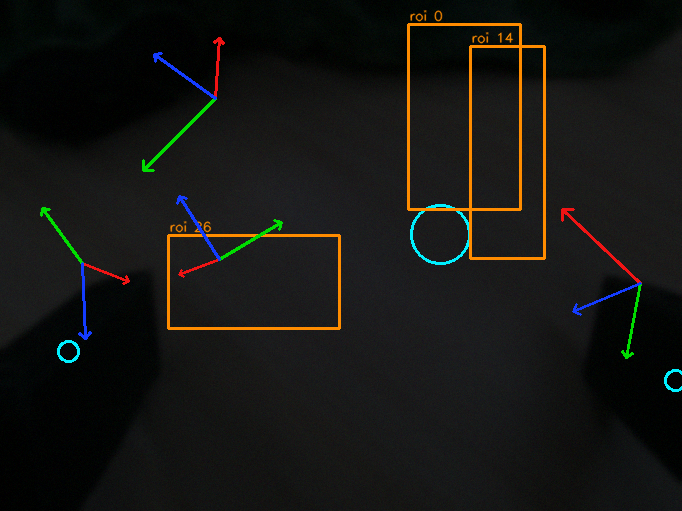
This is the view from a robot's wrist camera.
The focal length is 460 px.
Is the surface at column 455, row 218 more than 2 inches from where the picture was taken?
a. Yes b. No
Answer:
a.
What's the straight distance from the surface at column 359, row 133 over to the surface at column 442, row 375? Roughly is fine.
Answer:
3 inches
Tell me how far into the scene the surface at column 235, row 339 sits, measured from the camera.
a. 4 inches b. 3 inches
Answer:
a.
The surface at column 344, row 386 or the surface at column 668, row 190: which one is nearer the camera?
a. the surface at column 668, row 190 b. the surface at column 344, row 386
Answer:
b.
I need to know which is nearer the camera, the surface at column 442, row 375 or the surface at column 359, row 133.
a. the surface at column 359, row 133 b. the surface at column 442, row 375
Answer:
b.
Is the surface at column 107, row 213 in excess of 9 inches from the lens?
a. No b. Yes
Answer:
a.
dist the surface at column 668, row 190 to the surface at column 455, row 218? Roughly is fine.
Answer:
2 inches
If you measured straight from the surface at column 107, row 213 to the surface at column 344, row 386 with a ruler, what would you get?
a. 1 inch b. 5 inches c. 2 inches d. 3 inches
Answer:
d.
